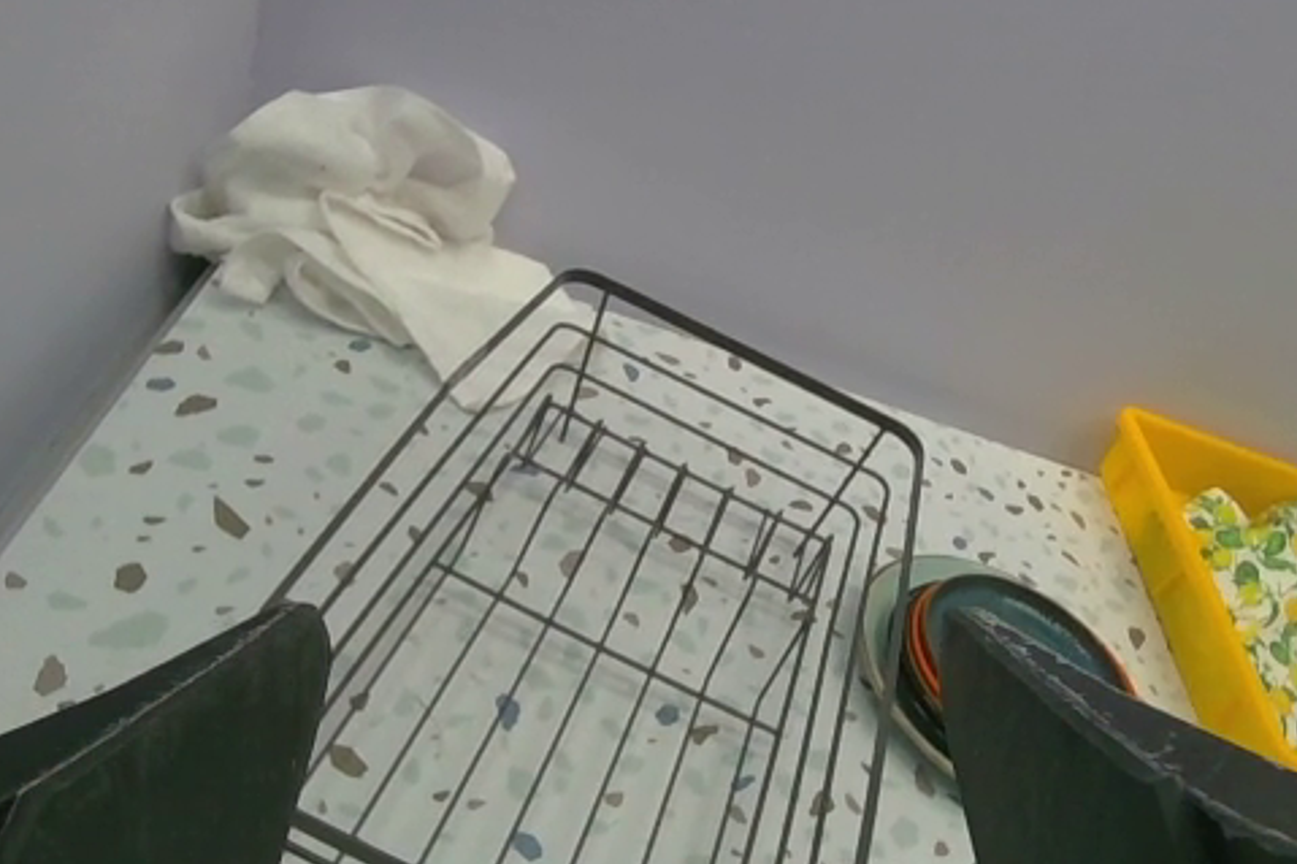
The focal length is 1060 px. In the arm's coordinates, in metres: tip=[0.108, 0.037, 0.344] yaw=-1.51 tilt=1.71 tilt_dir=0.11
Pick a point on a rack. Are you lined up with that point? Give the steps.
Rack: at (591, 800)
Where the gripper would land if lowered straight down: below the picture
Offset right in the picture ≈ 0.086 m
Offset up in the picture ≈ 0.192 m
Picture right, in the arm's axes = (cos(yaw), sin(yaw)) = (cos(-1.51), sin(-1.51)) = (0.061, -0.998)
Picture up, in the arm's axes = (-sin(yaw), cos(yaw)) = (0.998, 0.061)
Move = offset right × picture right + offset up × picture up = 0.086 × (0.061, -0.998) + 0.192 × (0.998, 0.061) = (0.197, -0.074) m
Goal = tip + move = (0.108, 0.037) + (0.197, -0.074) = (0.305, -0.037) m
Distance to move = √(0.197² + (-0.074)²) = 0.210 m
Lined up (within 0.02 m)? 0.210 ≥ 0.02, so no
